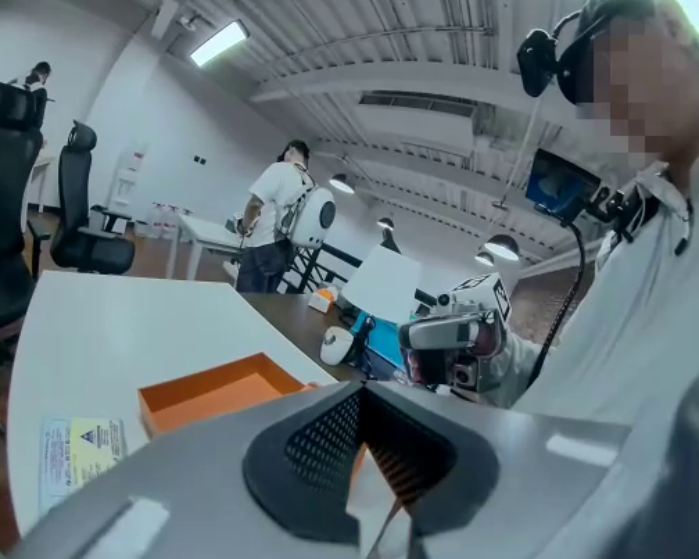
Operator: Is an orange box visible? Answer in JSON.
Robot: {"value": true}
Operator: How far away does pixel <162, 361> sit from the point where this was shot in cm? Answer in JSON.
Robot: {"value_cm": 28.8}
